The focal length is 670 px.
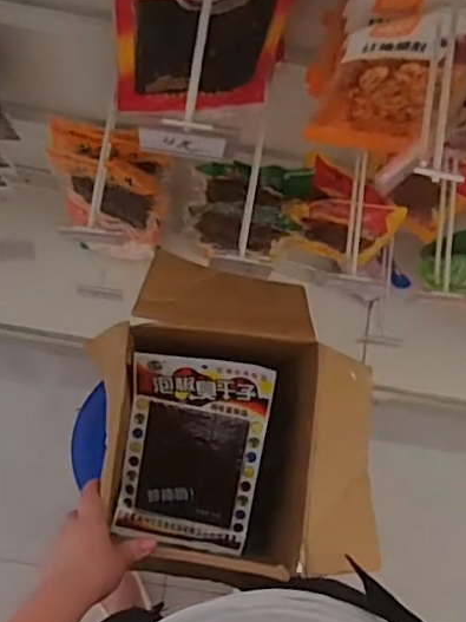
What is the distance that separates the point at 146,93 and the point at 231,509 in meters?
0.538

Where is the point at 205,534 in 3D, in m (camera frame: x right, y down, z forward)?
(-0.035, 0.286, 0.835)

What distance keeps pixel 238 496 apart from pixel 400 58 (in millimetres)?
526

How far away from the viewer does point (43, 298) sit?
1.470 metres

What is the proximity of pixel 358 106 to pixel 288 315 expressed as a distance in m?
0.249

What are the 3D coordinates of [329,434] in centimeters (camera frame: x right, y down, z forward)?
(10.7, 13.9, 74.2)

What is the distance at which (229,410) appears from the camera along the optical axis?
32.32 inches

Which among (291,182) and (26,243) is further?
(26,243)

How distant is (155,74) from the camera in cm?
83.2

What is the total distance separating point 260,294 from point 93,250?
2.391ft

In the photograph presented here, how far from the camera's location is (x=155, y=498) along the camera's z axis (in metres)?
0.841

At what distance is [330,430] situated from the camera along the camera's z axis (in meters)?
0.745

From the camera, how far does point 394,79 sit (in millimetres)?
738

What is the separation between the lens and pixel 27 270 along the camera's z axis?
4.764 feet

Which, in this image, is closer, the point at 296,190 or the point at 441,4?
the point at 441,4

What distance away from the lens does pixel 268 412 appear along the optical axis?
0.813 meters

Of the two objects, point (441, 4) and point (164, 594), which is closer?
point (441, 4)

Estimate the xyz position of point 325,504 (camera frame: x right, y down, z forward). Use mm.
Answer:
(100, 213, 726)

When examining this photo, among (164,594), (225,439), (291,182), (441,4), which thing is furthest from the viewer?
(164,594)

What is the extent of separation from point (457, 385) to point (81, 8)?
1.172 meters

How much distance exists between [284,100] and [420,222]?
350 millimetres

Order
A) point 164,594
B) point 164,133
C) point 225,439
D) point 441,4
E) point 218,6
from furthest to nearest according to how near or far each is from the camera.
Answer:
point 164,594 > point 225,439 > point 218,6 > point 441,4 > point 164,133

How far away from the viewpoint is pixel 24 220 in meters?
1.421
